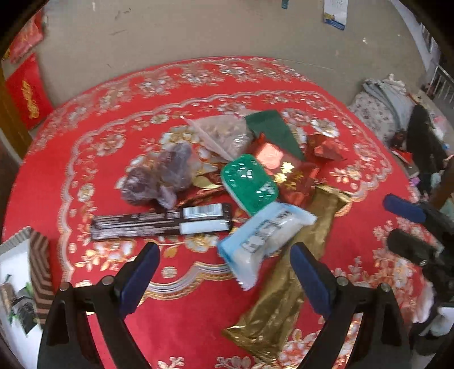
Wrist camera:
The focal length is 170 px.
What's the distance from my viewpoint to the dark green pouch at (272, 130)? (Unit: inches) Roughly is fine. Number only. 8
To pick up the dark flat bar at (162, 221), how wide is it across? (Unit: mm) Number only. 20
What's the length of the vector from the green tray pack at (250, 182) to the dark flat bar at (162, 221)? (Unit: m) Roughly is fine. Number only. 0.09
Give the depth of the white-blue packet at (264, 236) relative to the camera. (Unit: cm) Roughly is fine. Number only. 12
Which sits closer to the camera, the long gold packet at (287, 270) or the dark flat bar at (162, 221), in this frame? long gold packet
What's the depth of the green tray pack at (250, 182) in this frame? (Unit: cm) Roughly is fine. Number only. 16
